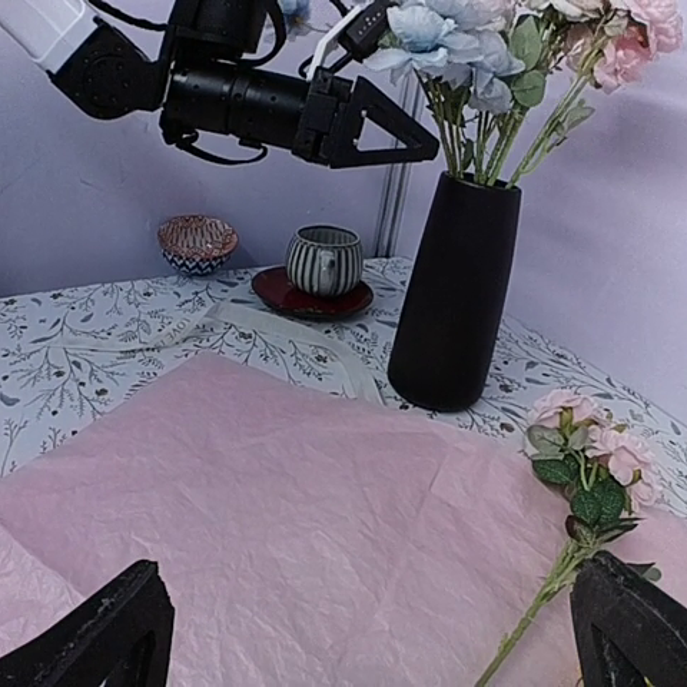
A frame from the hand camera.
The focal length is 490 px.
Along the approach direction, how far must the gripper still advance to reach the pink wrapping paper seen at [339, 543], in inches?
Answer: The pink wrapping paper seen at [339, 543] is 6.0 inches ahead.
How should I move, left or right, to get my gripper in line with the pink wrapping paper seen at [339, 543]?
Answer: The answer is left.
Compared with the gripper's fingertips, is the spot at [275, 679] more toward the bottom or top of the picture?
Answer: The spot at [275, 679] is nearer the bottom of the picture than the gripper's fingertips.
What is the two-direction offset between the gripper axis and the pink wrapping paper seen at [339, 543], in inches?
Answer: The sideways and vertical offset from the gripper's axis to the pink wrapping paper seen at [339, 543] is 0.7 inches left and 6.3 inches down.
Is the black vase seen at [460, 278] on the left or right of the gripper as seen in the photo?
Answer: From what I can see, right.
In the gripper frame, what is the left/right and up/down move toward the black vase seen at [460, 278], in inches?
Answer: Aligning the claw with the black vase seen at [460, 278] in the gripper's own frame takes 3.1 inches right and 1.4 inches down.
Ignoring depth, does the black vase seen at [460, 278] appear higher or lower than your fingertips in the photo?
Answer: In the photo, the black vase seen at [460, 278] appears higher than the fingertips.
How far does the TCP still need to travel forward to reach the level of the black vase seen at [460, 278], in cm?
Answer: 32.0 centimeters along the approach axis.
